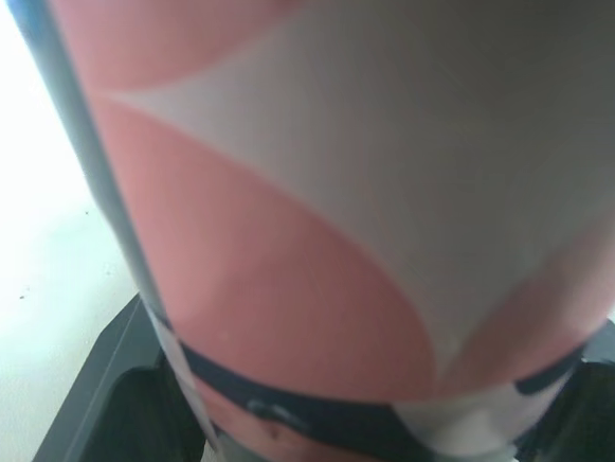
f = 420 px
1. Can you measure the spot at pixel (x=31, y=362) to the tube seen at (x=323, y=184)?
10.1 centimeters
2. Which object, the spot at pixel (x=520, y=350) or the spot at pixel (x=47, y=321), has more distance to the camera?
the spot at pixel (x=47, y=321)
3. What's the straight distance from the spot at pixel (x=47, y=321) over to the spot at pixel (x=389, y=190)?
11.0 centimeters
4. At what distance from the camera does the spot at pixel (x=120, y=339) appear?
6.6 centimeters
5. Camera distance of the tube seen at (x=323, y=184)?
4.4 centimeters
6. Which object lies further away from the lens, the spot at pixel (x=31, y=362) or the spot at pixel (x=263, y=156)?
the spot at pixel (x=31, y=362)
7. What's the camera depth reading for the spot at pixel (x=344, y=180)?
4.3 centimeters
